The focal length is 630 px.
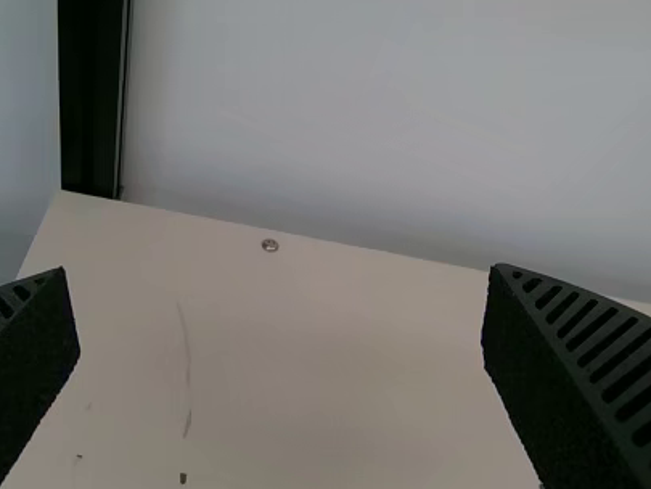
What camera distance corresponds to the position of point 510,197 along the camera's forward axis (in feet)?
1.844

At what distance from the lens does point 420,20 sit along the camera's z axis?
45.5 cm

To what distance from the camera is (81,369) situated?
1.246 feet

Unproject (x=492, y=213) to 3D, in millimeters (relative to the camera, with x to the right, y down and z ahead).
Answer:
(152, -28, 572)

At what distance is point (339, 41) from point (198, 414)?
0.915 ft

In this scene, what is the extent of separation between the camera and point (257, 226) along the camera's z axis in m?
0.571

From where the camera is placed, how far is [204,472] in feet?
1.162

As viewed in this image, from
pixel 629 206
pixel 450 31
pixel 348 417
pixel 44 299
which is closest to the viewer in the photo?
pixel 44 299

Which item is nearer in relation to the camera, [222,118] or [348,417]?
[348,417]

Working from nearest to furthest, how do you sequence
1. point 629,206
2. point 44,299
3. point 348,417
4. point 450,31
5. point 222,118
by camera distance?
point 44,299 < point 348,417 < point 450,31 < point 222,118 < point 629,206

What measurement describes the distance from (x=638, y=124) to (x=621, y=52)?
0.071 m

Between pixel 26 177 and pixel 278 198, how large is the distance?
21.9cm

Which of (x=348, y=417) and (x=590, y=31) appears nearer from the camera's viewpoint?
(x=348, y=417)

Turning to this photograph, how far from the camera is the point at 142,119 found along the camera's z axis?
499 millimetres

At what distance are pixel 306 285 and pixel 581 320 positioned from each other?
1.280ft

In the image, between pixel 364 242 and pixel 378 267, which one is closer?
pixel 378 267

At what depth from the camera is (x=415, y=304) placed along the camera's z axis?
0.505 metres

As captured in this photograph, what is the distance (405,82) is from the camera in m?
0.486

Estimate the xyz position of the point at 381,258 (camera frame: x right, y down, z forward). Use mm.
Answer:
(48, 12, 536)

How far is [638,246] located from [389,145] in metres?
0.276

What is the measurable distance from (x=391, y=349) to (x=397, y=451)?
0.084 meters

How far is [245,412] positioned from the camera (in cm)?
39.0

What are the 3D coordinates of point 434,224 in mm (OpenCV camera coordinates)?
(100, -18, 578)
